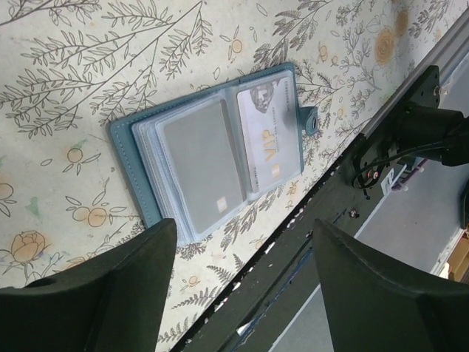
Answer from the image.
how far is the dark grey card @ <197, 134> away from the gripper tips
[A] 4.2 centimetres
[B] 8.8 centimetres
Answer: B
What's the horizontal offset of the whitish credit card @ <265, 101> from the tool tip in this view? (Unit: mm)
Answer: 14 millimetres right
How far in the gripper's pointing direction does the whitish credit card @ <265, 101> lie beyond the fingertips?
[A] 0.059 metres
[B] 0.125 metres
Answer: B
